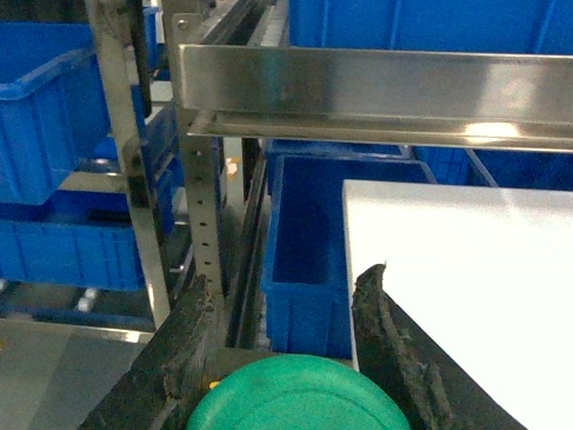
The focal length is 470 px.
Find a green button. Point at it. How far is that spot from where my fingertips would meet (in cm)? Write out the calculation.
Where the fingertips would meet: at (284, 286), depth ≈ 10.1 cm
Green button: at (300, 411), depth ≈ 6.8 cm
Forward = object depth - fingertip depth = 6.8 - 10.1 = -3.3 cm
Right of the fingertips ≈ 0.0 cm
Down from the fingertips ≈ 1.1 cm
Distance = √(forward² + right² + down²) = √((-3.3)² + 0.0² + 1.1²) = 3.5 cm
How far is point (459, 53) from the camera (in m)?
0.446
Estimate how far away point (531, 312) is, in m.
0.430
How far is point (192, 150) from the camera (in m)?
0.725
